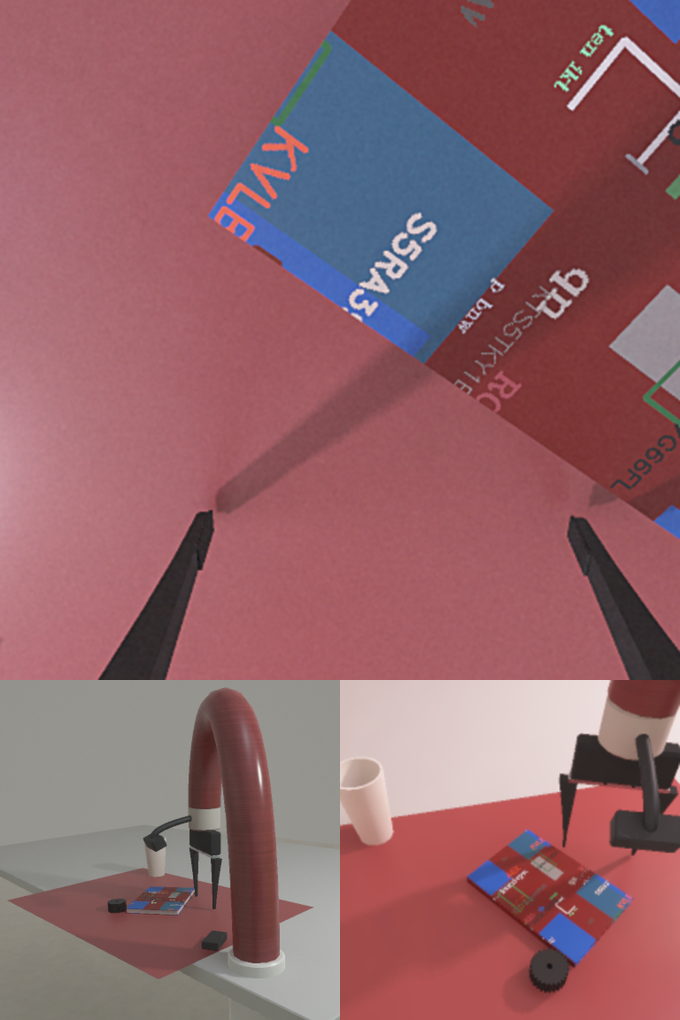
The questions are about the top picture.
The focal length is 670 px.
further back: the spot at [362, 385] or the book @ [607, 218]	the spot at [362, 385]
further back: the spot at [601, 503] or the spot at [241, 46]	the spot at [601, 503]
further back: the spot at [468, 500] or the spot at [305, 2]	the spot at [468, 500]
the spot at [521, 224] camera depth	5.5 inches
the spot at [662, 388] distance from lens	6.1 inches
